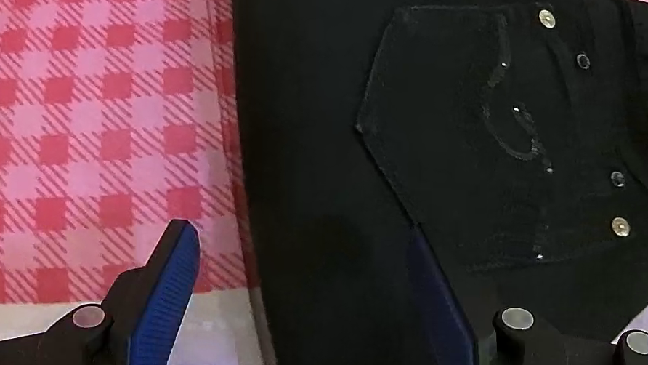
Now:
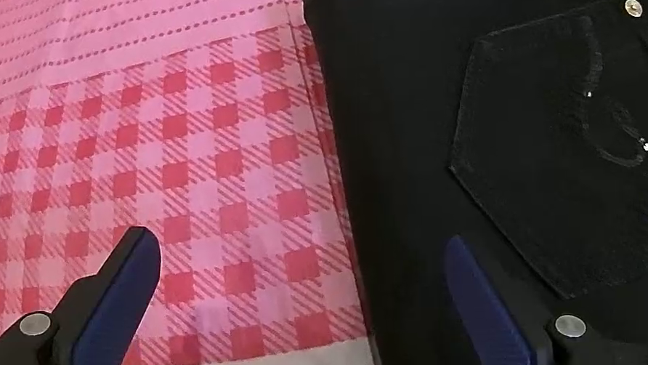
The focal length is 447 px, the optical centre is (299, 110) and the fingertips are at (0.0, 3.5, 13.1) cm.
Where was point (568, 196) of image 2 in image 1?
[468, 177]
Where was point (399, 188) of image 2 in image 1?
[302, 138]
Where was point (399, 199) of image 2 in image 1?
[301, 149]
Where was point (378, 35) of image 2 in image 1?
out of view
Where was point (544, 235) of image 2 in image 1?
[442, 210]
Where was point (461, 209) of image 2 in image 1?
[364, 171]
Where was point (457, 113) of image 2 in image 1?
[368, 76]
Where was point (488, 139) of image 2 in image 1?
[398, 106]
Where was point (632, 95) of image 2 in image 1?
[533, 97]
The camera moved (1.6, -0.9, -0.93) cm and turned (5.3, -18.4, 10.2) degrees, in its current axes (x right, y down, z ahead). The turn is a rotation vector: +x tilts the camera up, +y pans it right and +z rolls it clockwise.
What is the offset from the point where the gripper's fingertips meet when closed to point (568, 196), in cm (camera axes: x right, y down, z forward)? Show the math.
Same point in image 1: (468, 177)
Lens distortion: too large to triangulate
Depth by eye ≈ 14.0 cm
Right of the camera ≈ 9.9 cm
Down from the camera ≈ 3.2 cm
From the fingertips = (right, down, depth) − fingertips = (9.9, 3.2, 14.0) − (0.0, 3.5, 13.1) = (9.9, -0.3, 0.9) cm
Would closing now pinch that exact spot? no
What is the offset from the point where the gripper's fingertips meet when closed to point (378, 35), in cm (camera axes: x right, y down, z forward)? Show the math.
Same point in image 1: out of view, so can't triangulate
Depth by eye ≈ 18.6 cm
Right of the camera = (x − centre x) × depth / focal length = (378 − 299) × 18.6 / 447 = 3.3 cm
Down from the camera = (y − centre y) × depth / focal length = (35 − 110) × 18.6 / 447 = -3.1 cm
From the fingertips = (right, down, depth) − fingertips = (3.3, -3.1, 18.6) − (0.0, 3.5, 13.1) = (3.3, -6.6, 5.5) cm
Would closing now pinch that exact spot? no
